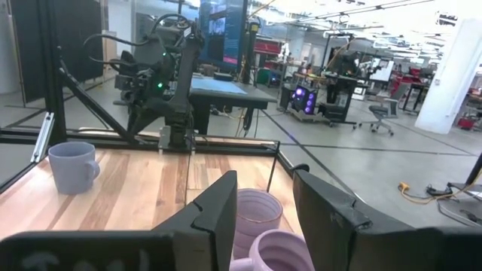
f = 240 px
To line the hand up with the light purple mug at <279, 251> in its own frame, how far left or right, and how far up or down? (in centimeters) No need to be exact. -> 4 cm right and 20 cm down.
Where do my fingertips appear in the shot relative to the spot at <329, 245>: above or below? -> Above.
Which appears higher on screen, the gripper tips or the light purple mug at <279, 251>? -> The gripper tips.
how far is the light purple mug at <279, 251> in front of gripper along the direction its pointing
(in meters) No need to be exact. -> 0.15 m.
